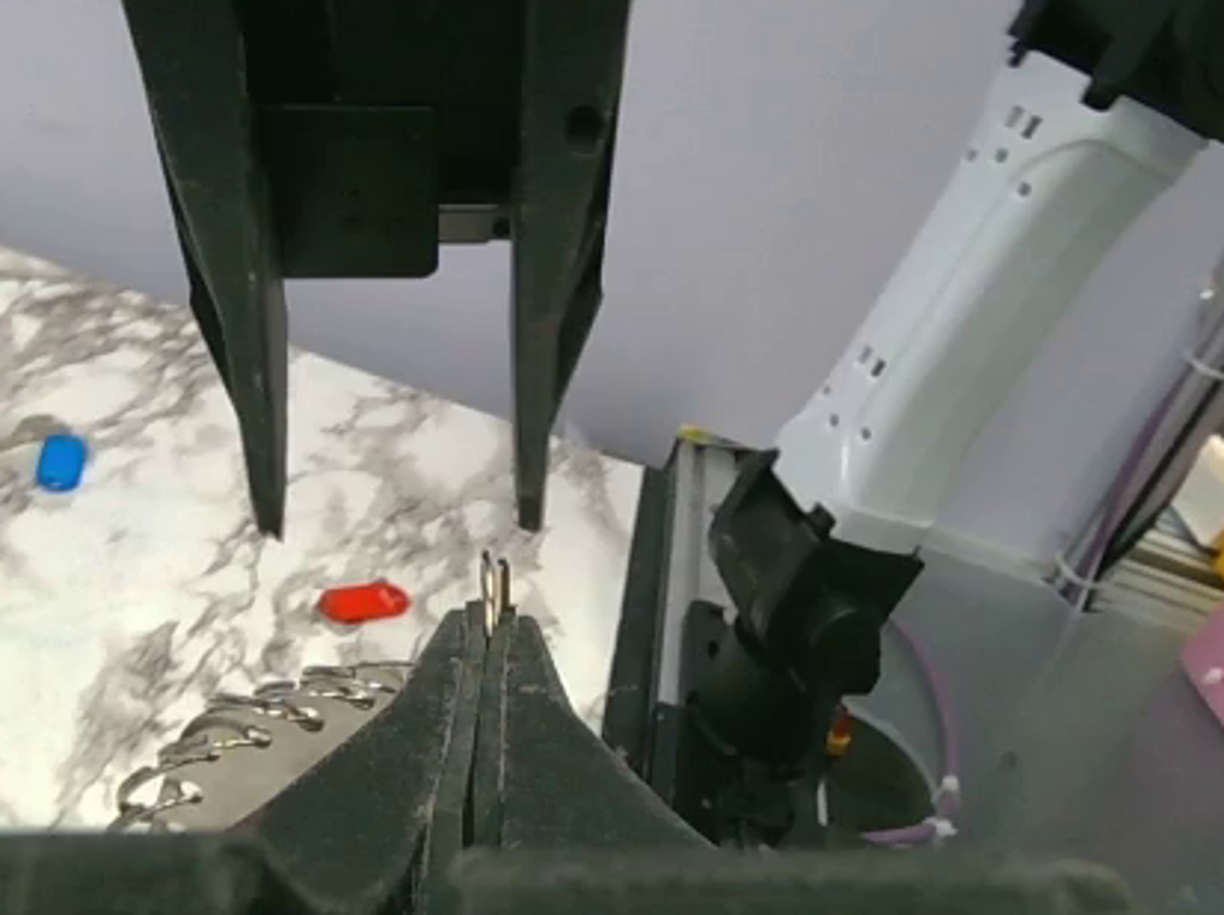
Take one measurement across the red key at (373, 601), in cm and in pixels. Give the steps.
Real size ≈ 4.5 cm
Edge pixels: (321, 609), (406, 597)
Size in the image = sqrt((406 - 321)^2 + (609 - 597)^2) = 86 px
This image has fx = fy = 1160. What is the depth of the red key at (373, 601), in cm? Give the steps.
Distance = focal length * real size / size in the image = 1160 * 4.5 / 86 = 60.7 cm
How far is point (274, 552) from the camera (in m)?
0.602
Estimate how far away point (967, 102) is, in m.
0.707
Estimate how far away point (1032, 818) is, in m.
0.604
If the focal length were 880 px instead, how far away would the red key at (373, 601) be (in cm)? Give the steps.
Distance = focal length * real size / size in the image = 880 * 4.5 / 86 = 46.0 cm
